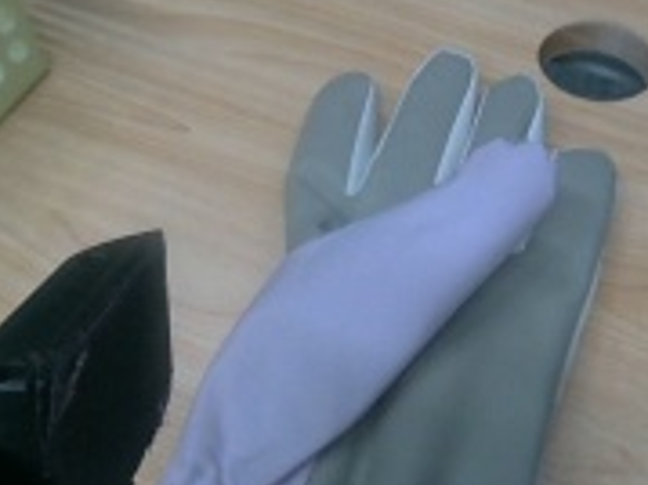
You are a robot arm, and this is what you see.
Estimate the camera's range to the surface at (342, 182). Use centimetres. Estimated at 26.9 centimetres.
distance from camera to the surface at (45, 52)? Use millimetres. Approximately 344 millimetres.
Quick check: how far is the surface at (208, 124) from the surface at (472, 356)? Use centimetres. Just about 15.7 centimetres.
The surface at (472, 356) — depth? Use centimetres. Approximately 22.4 centimetres.
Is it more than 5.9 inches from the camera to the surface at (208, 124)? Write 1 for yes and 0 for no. 1
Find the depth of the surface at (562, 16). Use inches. Close to 13.6 inches.
